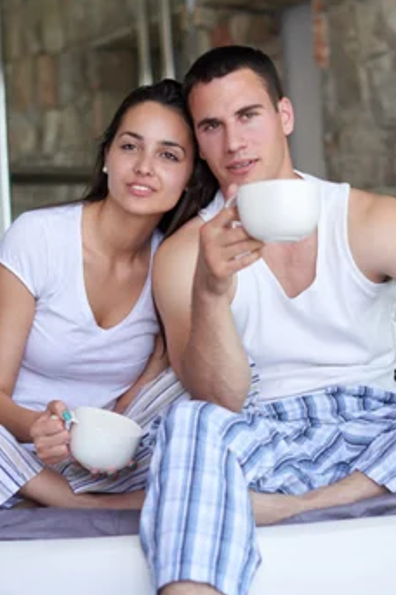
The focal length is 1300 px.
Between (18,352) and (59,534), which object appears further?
(18,352)

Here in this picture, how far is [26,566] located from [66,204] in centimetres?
112

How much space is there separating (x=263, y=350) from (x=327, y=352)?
0.37 feet

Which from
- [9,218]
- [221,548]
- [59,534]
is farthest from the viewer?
[9,218]

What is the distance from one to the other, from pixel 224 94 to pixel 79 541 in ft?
3.20

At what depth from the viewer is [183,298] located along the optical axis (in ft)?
7.63

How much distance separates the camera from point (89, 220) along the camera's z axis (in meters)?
2.63

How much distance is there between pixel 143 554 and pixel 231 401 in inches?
19.2

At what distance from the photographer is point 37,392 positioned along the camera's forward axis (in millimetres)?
2590

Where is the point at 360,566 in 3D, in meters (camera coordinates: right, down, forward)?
(0.21, 0.35, 1.70)

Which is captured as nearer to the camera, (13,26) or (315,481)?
(315,481)

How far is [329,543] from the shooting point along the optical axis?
5.59 feet

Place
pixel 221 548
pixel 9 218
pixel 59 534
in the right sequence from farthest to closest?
1. pixel 9 218
2. pixel 59 534
3. pixel 221 548

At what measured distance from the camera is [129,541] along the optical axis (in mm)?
1731

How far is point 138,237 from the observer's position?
8.52 feet

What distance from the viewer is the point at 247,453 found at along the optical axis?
1913 millimetres

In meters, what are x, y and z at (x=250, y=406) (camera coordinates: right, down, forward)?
(0.09, 0.18, 2.21)

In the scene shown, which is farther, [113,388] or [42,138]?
[42,138]

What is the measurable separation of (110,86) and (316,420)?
347 cm

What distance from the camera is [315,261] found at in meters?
2.29

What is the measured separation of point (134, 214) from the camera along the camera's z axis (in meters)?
2.55

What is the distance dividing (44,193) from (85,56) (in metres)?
0.64

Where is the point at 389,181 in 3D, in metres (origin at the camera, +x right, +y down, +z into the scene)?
(0.68, -0.41, 4.65)
